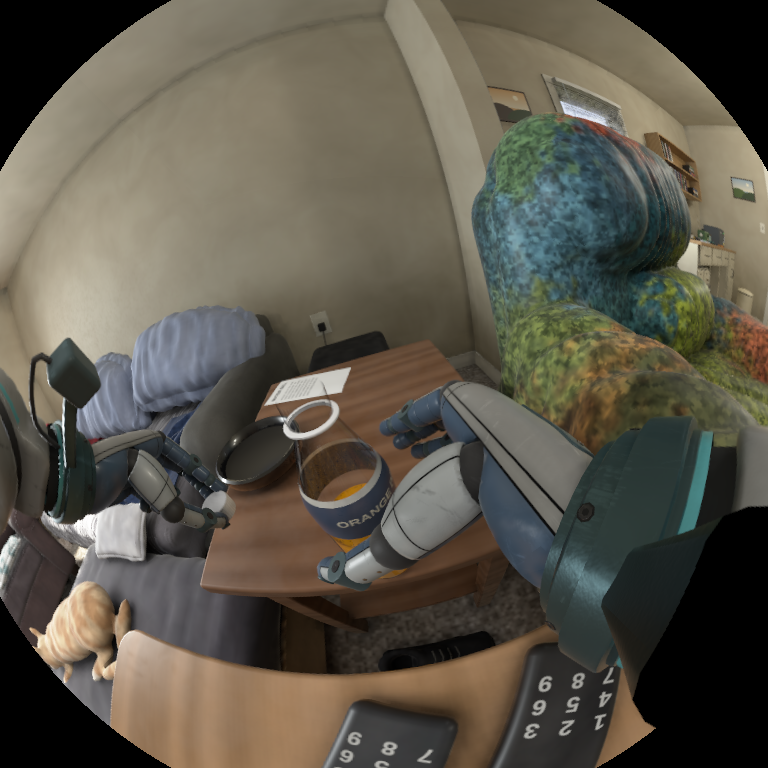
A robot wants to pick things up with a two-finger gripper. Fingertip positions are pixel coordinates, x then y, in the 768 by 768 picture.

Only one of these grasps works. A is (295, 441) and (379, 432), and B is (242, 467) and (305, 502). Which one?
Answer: A

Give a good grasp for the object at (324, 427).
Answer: [[289, 473], [368, 433]]

